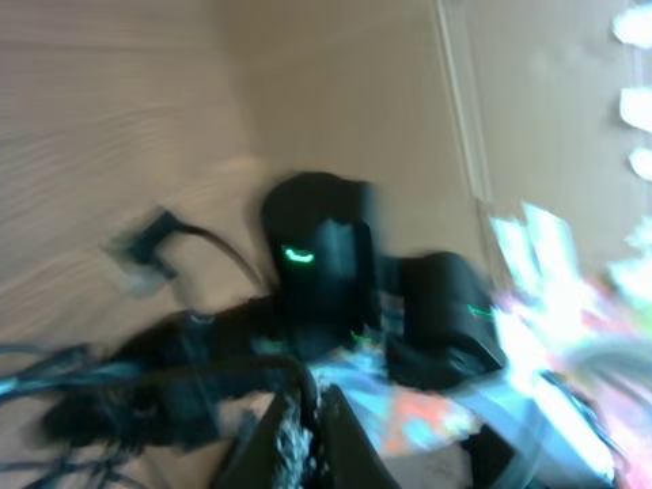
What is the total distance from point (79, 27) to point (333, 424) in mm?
620

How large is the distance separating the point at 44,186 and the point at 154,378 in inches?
11.82

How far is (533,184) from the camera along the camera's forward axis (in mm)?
894

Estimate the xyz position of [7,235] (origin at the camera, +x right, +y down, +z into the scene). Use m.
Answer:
(-0.291, -0.008, 0.393)

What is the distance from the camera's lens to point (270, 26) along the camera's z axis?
34.34 inches

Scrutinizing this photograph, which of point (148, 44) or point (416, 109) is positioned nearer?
point (148, 44)

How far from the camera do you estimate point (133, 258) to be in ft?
0.83

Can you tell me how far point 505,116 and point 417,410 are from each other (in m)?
0.79

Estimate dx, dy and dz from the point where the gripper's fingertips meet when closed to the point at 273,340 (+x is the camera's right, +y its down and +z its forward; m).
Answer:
(-0.029, 0.024, 0.172)

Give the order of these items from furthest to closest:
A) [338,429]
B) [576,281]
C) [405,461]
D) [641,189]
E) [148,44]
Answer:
[576,281], [641,189], [148,44], [405,461], [338,429]

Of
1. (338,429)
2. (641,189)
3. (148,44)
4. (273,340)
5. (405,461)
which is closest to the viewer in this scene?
(338,429)

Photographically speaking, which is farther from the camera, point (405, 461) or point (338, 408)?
point (405, 461)

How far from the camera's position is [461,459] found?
1.444ft

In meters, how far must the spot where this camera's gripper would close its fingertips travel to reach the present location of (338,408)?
0.02

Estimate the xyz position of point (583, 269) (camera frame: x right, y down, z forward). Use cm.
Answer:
(54.8, 5.4, 94.6)

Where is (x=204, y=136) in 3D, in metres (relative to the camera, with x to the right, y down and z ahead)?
(-0.211, -0.187, 0.760)

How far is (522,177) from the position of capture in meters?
0.89

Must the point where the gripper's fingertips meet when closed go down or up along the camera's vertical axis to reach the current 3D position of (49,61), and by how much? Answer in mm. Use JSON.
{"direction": "up", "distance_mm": 234}

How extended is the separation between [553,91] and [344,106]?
1.289 feet

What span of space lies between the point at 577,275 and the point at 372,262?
2.876 feet

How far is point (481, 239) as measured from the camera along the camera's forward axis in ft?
3.15

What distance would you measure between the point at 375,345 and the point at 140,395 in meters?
0.14

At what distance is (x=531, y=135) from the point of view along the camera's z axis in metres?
0.86

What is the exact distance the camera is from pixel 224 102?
2.813 ft

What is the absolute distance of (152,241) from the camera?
0.850 feet

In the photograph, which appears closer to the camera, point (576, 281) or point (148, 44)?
point (148, 44)

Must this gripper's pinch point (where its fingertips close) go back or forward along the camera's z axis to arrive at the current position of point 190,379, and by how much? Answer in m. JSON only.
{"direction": "forward", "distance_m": 0.148}
